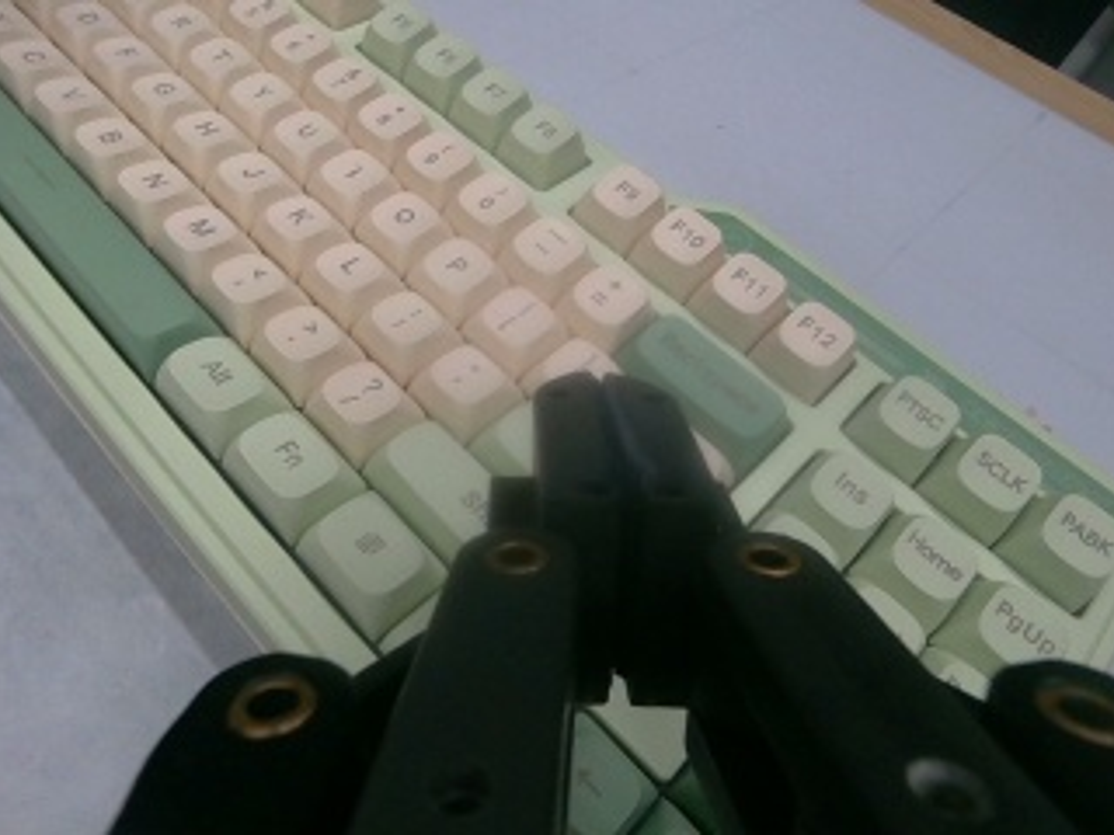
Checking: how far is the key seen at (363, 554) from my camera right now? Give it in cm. ~13 centimetres.
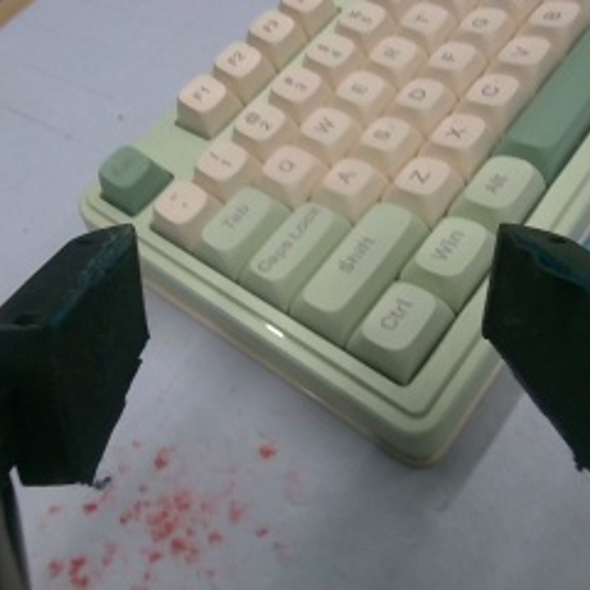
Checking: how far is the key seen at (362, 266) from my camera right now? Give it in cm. ~14 centimetres.
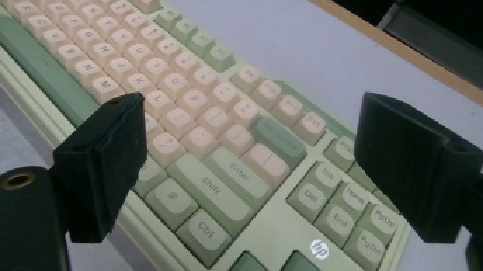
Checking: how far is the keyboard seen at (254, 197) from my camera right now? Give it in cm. ~16 centimetres.
